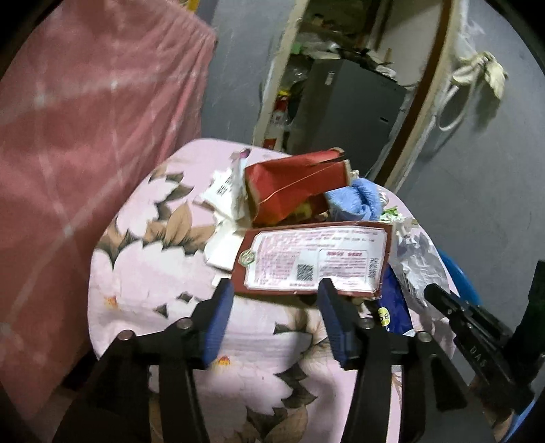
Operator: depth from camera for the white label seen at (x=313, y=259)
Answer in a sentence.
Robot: In this image, the depth of the white label seen at (x=313, y=259) is roughly 5.5 inches.
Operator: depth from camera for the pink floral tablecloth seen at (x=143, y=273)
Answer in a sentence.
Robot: In this image, the depth of the pink floral tablecloth seen at (x=143, y=273) is roughly 5.1 inches.
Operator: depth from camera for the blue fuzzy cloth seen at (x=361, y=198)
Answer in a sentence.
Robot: In this image, the depth of the blue fuzzy cloth seen at (x=361, y=198) is roughly 8.4 inches.
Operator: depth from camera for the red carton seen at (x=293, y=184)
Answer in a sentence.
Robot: In this image, the depth of the red carton seen at (x=293, y=184) is roughly 5.6 inches.
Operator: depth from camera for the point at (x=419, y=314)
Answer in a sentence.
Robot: In this image, the depth of the point at (x=419, y=314) is roughly 6.4 inches.
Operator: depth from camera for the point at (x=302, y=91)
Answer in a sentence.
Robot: In this image, the depth of the point at (x=302, y=91) is roughly 52.3 inches.
